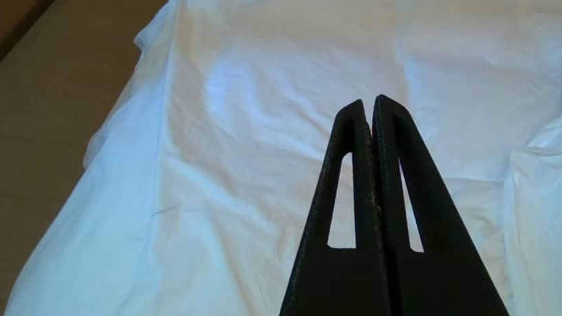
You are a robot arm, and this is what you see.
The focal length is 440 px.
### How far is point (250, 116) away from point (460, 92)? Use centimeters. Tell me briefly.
About 37.0 centimeters, straight-line.

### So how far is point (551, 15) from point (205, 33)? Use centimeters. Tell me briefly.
It's about 80.4 centimeters.

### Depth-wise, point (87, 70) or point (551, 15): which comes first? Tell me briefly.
Pretty sure it's point (551, 15).

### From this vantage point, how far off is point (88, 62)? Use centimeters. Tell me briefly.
I'd estimate 161.8 centimeters.

